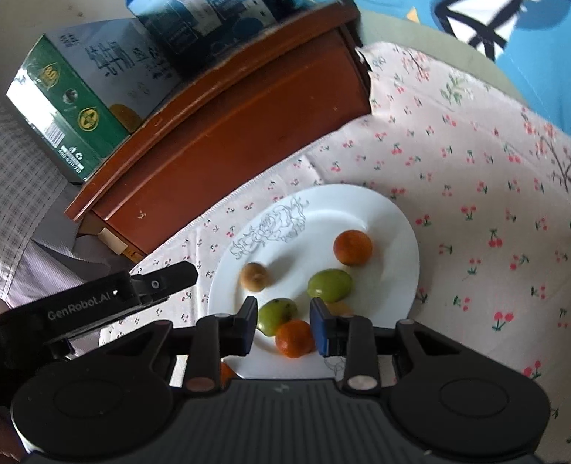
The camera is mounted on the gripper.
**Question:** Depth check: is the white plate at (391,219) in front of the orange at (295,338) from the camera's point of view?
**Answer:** no

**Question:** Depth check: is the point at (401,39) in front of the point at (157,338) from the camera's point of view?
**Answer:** no

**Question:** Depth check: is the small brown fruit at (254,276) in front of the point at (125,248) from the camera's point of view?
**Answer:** yes

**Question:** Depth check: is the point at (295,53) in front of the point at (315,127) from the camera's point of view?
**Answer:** yes

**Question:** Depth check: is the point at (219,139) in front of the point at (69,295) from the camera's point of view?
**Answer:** no

